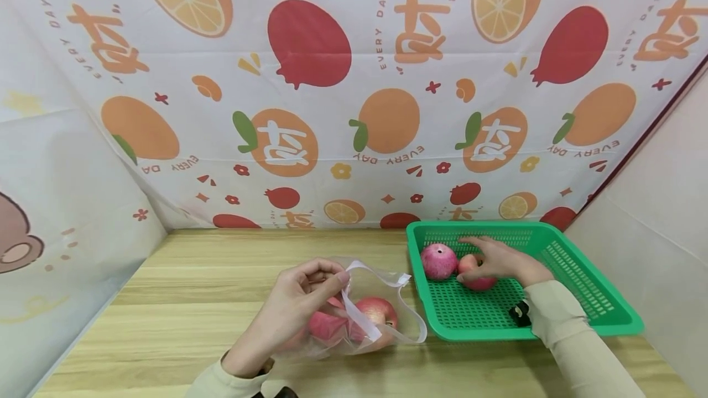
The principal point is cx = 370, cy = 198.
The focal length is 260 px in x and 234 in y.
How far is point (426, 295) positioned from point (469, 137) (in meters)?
0.333

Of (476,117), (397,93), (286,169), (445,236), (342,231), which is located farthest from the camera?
(342,231)

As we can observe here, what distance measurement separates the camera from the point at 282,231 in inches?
26.11

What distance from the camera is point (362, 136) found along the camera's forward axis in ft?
1.571

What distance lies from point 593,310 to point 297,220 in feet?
2.086

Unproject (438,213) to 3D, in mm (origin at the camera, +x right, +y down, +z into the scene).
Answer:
(174, 44, 670)

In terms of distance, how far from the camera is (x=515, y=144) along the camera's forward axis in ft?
1.774

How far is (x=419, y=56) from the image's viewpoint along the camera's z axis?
387mm

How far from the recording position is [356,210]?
62.6cm

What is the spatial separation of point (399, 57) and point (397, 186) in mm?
278

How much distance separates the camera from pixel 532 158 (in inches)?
22.59

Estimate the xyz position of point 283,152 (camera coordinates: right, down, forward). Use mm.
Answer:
(-165, -97, 495)

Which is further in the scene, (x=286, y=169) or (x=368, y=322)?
(x=286, y=169)

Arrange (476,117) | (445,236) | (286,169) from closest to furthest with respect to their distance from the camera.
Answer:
(476,117)
(286,169)
(445,236)

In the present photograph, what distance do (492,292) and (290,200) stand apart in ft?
1.610

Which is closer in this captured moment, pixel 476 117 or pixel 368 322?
pixel 368 322

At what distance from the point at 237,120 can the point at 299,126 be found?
101 millimetres

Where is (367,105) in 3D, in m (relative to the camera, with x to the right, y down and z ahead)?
(-0.004, -0.171, 0.436)

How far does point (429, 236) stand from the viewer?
1.933ft

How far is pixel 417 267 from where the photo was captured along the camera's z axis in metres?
0.471

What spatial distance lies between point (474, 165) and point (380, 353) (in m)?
0.440

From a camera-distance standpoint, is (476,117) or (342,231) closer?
(476,117)

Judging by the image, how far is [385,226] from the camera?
0.688 meters
